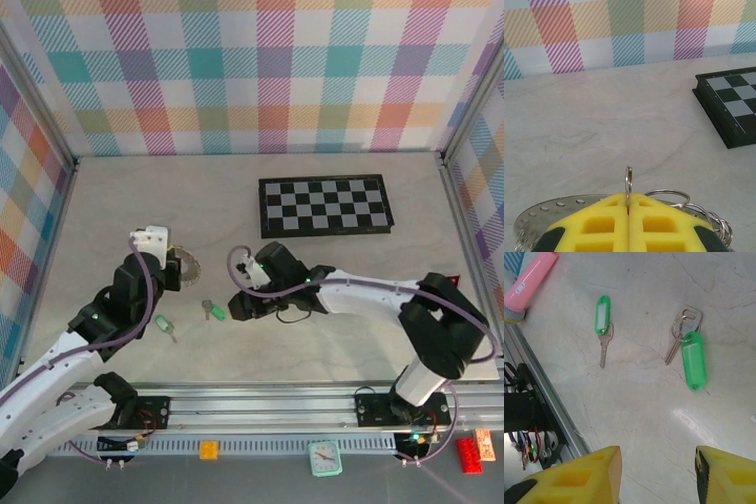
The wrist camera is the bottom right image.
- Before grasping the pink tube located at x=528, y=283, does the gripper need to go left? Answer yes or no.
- Yes.
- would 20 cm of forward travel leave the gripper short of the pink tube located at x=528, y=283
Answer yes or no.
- Yes.
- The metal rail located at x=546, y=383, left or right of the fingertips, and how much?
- 17.8 cm left.
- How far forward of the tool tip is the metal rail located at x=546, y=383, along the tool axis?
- Roughly 22.7 cm.
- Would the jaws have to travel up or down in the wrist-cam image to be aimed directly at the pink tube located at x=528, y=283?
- Up.
